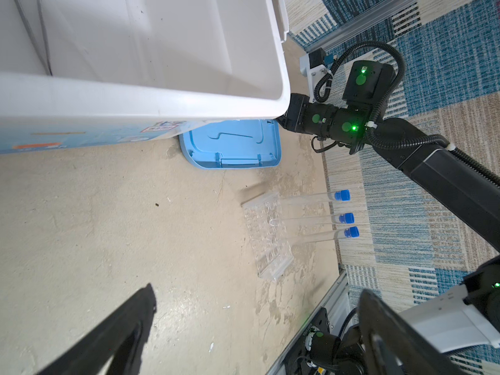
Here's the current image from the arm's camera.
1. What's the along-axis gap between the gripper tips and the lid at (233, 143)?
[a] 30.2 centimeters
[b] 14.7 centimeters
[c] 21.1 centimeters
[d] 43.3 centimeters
[a]
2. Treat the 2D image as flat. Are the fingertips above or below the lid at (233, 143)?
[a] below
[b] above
[a]
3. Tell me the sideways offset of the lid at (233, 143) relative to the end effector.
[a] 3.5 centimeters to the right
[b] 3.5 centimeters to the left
[b]
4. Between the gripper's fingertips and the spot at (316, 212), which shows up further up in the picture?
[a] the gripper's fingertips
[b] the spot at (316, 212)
[b]
